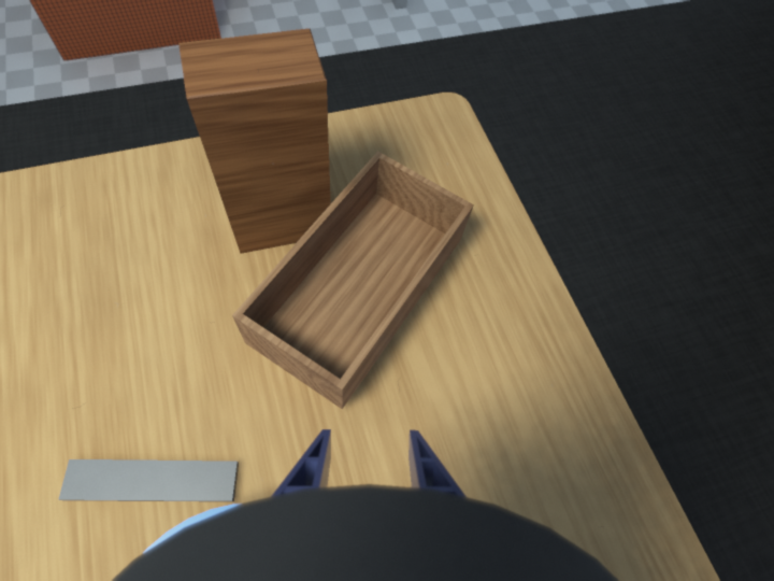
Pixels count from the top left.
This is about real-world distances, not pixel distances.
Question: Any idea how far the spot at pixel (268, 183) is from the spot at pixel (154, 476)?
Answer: 0.17 meters

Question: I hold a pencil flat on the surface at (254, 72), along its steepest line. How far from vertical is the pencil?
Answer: 90 degrees

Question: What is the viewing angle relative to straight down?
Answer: 27 degrees

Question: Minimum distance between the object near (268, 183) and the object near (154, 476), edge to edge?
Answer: 0.13 meters

